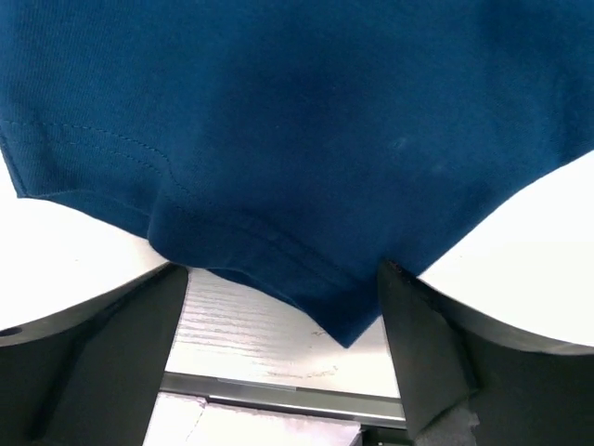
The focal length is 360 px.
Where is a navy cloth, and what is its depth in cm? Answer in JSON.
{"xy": [285, 143], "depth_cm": 11.9}
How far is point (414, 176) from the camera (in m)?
0.125
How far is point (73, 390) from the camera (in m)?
0.076
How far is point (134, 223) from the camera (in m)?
0.134
